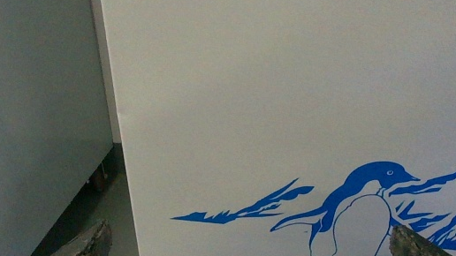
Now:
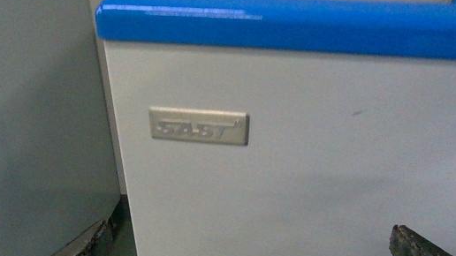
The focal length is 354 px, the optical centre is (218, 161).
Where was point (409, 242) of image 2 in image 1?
on the gripper
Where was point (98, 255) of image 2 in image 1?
on the gripper
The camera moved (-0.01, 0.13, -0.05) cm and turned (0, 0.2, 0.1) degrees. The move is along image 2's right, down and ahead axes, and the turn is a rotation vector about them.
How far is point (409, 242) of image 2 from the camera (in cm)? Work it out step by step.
Match in image 1: it moves with the camera, so can't triangulate
Estimated depth ≈ 9.3 cm
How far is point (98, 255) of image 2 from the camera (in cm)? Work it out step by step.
Match in image 1: it moves with the camera, so can't triangulate
Estimated depth ≈ 9.1 cm
